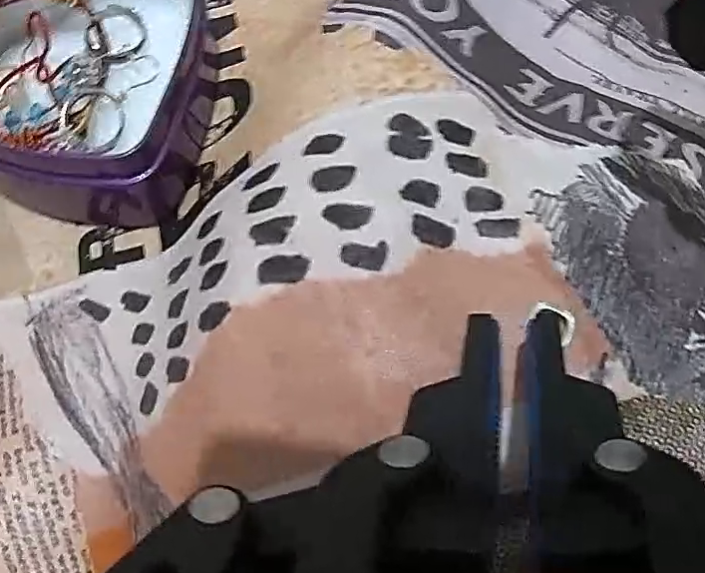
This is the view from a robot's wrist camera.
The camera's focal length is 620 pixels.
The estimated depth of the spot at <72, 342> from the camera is 16.5 centimeters.
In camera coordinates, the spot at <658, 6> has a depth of 20.9 centimeters.
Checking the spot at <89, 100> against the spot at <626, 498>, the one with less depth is the spot at <626, 498>.
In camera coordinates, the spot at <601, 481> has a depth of 7.6 centimeters.
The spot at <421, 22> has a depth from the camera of 17.1 centimeters.
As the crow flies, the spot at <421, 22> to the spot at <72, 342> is 14.0 centimeters.
